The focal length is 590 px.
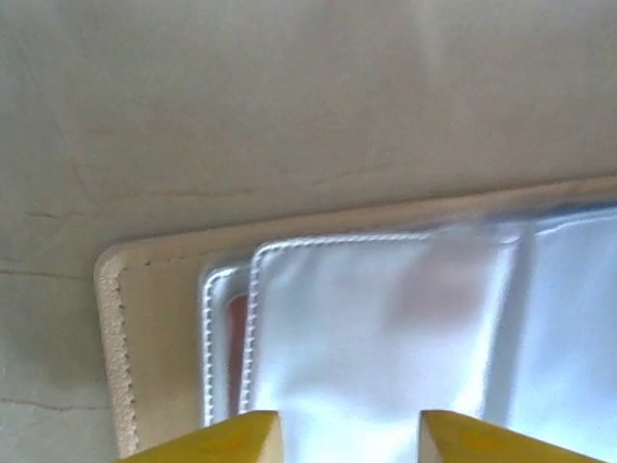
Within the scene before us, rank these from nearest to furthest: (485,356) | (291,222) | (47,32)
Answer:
(47,32) < (291,222) < (485,356)

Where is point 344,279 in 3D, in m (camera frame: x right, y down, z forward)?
(0.007, 0.009, 0.110)

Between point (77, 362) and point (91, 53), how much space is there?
0.165 ft

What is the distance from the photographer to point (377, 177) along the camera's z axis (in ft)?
0.365

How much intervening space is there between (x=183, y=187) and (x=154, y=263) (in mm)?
14

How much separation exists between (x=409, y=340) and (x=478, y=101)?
0.163ft

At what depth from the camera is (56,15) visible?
8.1cm

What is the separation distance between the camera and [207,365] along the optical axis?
0.363 ft

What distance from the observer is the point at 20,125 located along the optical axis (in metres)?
0.085

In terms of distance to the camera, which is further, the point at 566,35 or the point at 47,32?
the point at 566,35

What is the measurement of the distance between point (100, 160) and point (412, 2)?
5.8 cm

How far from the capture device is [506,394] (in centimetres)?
13.8

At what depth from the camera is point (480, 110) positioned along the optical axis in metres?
0.115

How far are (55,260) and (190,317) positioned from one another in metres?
0.025

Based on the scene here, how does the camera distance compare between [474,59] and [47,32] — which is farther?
[474,59]

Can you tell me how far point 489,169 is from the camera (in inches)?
4.80

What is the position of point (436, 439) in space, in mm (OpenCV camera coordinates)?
(17, 28, 78)

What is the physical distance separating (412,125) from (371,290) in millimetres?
32

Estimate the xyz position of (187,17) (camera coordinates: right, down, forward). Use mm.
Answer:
(-18, -32, 88)

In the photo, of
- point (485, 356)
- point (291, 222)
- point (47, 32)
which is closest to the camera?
point (47, 32)

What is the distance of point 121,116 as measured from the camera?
3.52 inches

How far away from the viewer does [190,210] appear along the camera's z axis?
3.91 inches
